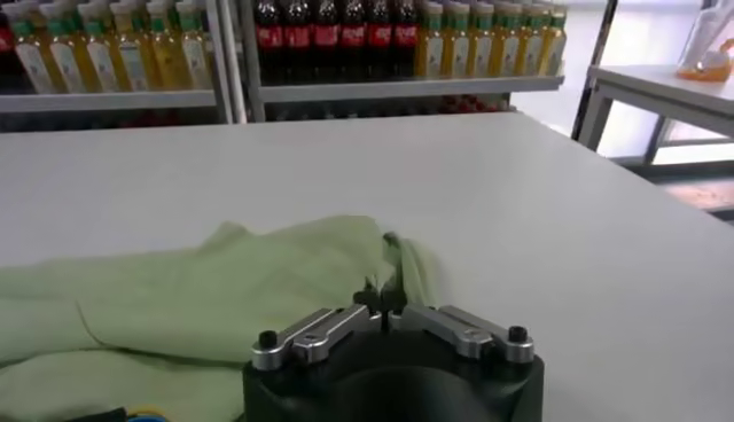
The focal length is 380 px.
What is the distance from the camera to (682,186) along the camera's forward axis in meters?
2.083

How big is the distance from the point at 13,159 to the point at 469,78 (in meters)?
1.007

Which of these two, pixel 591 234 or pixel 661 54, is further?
pixel 661 54

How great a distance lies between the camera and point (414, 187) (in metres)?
0.375

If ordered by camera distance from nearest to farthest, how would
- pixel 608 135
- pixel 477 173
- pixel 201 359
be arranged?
pixel 201 359 < pixel 477 173 < pixel 608 135

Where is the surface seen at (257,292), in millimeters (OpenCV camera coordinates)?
(-72, 49, 239)

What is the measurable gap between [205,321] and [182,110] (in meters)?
1.122

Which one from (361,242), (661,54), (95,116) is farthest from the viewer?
(661,54)

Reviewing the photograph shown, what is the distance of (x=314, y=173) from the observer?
1.293 feet

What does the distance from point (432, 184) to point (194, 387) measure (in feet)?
0.868

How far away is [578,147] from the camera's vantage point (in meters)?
0.465

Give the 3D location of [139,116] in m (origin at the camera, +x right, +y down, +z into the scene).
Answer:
(-0.703, -0.301, 1.143)

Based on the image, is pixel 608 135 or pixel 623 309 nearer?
pixel 623 309

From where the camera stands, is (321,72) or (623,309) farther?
(321,72)

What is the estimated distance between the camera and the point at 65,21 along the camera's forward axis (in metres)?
0.880

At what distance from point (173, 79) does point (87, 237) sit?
81.1 cm

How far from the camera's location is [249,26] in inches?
35.60

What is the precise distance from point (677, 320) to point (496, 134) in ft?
1.036

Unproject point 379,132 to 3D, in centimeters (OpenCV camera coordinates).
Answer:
(1.0, -10.9, 49.9)

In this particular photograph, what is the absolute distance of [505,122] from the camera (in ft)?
1.770

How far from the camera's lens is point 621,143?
2100 mm

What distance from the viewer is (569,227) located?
1.046 ft

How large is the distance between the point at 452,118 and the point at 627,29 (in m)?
1.713
